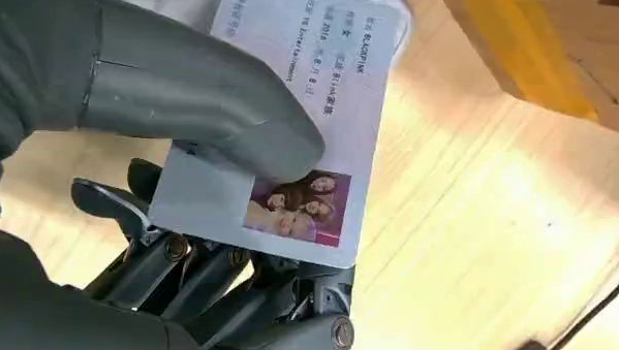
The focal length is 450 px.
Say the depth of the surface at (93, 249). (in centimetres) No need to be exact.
20 cm.

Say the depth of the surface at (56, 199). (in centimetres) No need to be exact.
19 cm.

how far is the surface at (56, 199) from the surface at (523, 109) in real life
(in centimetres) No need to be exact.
26 cm.

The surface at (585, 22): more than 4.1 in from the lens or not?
Yes.

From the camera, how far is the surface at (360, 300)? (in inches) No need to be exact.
11 in.

